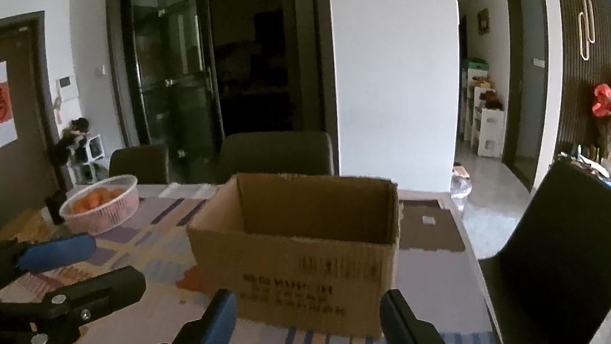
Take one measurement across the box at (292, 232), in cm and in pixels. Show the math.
Actual span ≈ 20.5 cm
Edge pixels: (288, 326), (295, 175)
Span in the image = √((295 − 288)² + (326 − 175)²) = 151 px
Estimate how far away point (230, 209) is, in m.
0.42
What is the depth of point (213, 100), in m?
1.62
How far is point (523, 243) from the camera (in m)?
0.62
